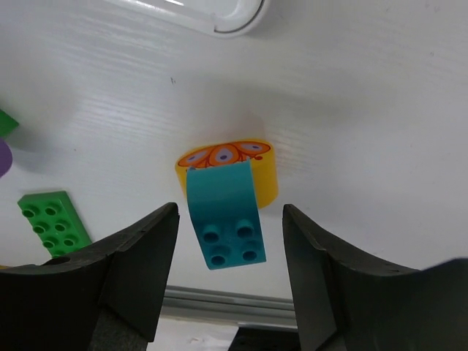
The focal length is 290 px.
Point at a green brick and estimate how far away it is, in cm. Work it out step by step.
Pixel: (51, 213)
Edge pixels: (34, 231), (75, 210)
Size in pixels = sqrt((75 - 34)^2 + (231 - 210)^2) = 46 px
True size ≈ 3.4 cm
Depth = focal length * true size / size in pixels = 290 * 3.4 / 46 = 21.4 cm
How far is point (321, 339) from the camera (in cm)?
7.9
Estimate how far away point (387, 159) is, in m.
0.210
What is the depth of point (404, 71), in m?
0.176
